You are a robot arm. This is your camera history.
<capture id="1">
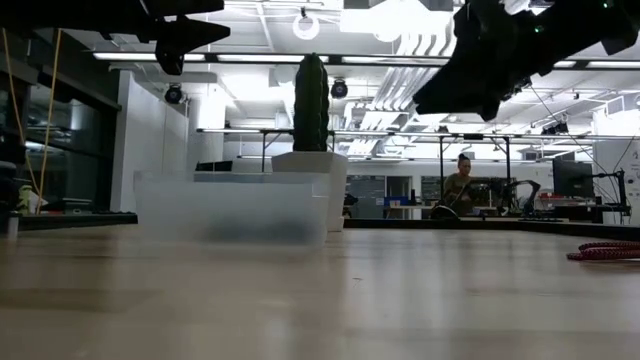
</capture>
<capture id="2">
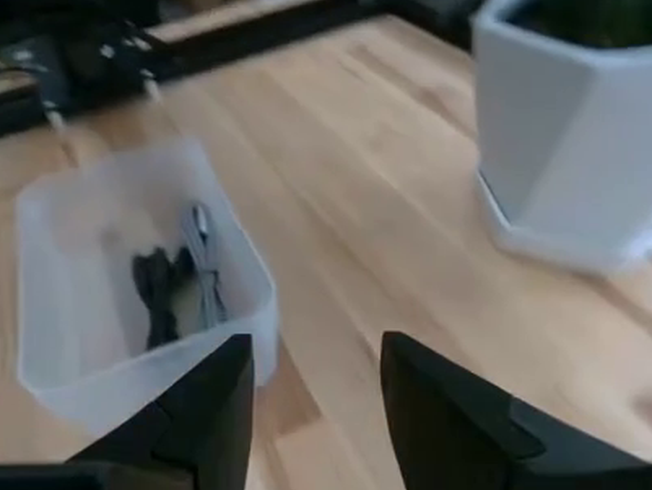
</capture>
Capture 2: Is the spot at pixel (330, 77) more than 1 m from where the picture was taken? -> no
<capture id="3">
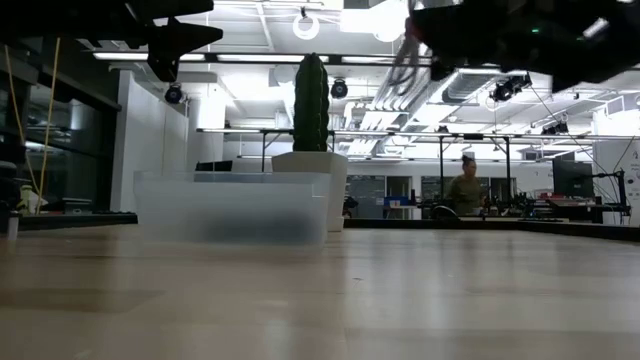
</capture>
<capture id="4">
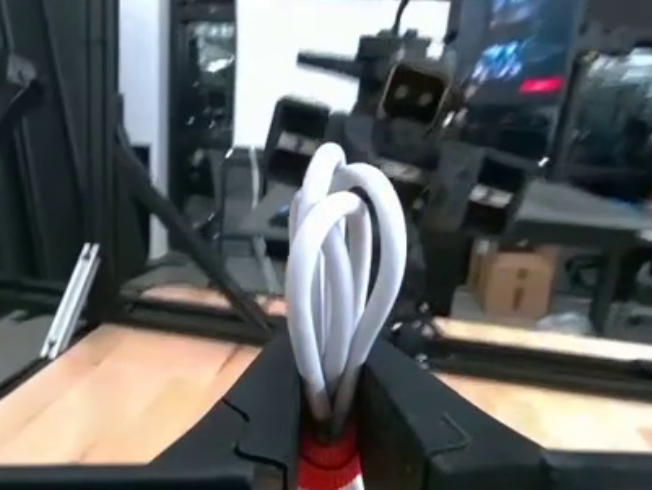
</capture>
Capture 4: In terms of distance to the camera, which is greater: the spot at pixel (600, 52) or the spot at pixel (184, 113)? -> the spot at pixel (184, 113)
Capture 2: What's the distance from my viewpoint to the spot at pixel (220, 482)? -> around 0.067 m
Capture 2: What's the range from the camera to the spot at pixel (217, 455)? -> around 0.064 m
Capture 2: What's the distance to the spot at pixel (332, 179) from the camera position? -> around 0.429 m
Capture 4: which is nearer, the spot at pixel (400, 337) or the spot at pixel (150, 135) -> the spot at pixel (400, 337)
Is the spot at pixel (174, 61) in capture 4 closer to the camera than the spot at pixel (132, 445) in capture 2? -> no
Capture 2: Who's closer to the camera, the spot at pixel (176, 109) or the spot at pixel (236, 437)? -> the spot at pixel (236, 437)
